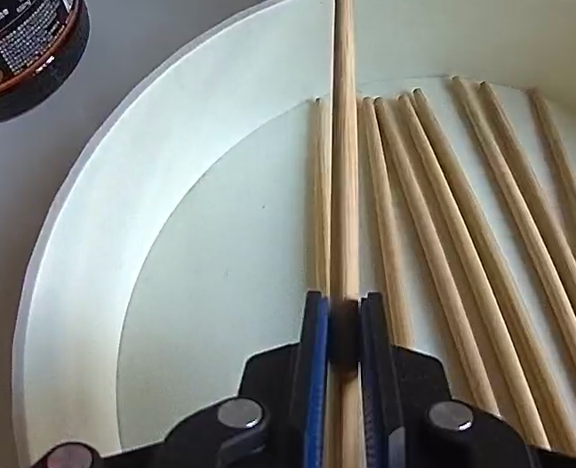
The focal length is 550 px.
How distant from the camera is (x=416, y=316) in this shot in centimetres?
19.6

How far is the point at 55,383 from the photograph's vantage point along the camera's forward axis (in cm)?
14.8

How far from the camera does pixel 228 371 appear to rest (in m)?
0.193

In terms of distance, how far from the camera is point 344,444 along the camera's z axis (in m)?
0.118

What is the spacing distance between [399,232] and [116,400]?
0.125 metres

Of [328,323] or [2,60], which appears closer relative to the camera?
[328,323]

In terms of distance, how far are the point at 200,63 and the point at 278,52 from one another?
35 millimetres

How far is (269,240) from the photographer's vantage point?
0.211 meters

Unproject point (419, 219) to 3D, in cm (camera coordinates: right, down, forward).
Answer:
(5.1, -0.5, 20.7)

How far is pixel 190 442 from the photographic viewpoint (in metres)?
0.078

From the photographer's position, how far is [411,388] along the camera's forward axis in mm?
88

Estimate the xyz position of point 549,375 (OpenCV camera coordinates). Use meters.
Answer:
(0.095, 0.055, 0.180)

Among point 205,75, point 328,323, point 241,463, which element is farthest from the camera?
point 205,75

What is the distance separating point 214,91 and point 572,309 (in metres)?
0.160

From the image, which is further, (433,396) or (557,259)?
(557,259)

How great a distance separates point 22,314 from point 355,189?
10.1 cm

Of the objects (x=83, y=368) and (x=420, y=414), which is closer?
(x=420, y=414)

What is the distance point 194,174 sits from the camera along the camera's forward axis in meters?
0.217

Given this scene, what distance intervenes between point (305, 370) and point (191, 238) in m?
0.125

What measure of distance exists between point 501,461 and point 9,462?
215 mm

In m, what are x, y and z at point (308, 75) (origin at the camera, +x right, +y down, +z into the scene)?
(0.008, -0.065, 0.218)

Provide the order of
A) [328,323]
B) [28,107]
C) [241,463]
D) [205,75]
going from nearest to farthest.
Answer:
[241,463] < [328,323] < [205,75] < [28,107]

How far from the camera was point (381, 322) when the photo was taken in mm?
106
